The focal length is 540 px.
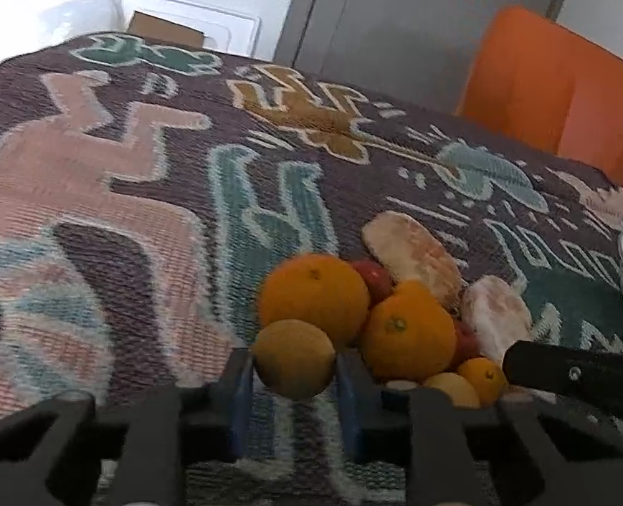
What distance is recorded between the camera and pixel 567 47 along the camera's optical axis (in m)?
0.798

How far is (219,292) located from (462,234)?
17.6cm

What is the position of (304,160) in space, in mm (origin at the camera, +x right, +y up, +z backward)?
(-5, 60, -342)

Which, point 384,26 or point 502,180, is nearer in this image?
point 502,180

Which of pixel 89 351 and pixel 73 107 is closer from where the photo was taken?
pixel 89 351

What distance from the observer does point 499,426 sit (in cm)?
9.1

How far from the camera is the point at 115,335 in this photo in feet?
0.603

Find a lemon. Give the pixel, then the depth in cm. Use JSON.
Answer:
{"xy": [294, 357], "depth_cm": 13.9}

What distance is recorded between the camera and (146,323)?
0.639 feet

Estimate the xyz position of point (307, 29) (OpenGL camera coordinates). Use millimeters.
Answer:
(-11, 715, -1602)

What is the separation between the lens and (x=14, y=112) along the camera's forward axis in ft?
0.935

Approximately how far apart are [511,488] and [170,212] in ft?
0.677

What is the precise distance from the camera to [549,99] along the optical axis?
31.80 inches

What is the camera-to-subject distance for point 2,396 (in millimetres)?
143

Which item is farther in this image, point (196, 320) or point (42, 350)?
point (196, 320)

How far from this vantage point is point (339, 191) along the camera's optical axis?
12.71 inches

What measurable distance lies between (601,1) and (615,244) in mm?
1389

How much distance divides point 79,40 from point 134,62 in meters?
0.081
